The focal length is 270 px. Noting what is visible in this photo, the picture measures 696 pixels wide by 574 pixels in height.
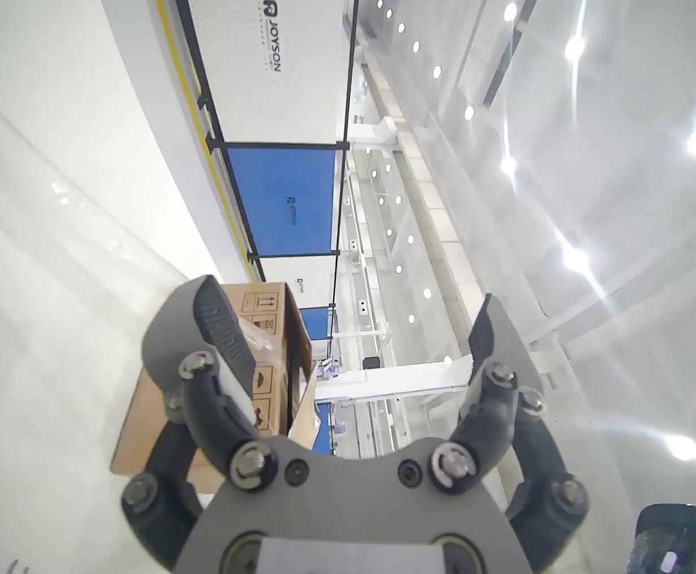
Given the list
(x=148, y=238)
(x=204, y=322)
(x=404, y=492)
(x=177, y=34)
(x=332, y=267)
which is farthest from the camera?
(x=332, y=267)

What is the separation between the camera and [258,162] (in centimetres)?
242.8

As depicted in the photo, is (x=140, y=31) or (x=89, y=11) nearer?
(x=89, y=11)

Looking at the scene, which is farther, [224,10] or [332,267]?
[332,267]

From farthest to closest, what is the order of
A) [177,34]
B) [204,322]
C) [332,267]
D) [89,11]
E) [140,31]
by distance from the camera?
[332,267], [177,34], [140,31], [89,11], [204,322]

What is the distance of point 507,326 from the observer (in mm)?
99

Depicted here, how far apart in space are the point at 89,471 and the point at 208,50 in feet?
7.951

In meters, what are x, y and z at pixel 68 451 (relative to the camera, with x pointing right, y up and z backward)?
(-0.233, -0.137, -0.210)

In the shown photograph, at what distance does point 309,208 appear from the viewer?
285.2cm

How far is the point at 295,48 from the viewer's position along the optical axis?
5.799ft

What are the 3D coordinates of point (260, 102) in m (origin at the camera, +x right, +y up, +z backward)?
(-0.688, 1.442, -2.046)

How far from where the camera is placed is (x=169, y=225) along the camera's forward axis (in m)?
0.386

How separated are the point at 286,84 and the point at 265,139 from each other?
485mm

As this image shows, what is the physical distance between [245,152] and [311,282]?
1996mm

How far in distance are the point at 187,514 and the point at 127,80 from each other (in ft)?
1.396

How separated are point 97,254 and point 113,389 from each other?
0.139m

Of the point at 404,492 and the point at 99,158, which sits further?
the point at 99,158

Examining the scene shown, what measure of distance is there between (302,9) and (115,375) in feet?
7.488

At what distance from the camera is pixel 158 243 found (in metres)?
0.360

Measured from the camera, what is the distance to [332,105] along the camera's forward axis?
209.4 cm

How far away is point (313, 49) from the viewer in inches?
70.21

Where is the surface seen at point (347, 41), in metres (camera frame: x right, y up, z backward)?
(-0.013, 1.775, -1.846)

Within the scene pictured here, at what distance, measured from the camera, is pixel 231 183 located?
2586 mm
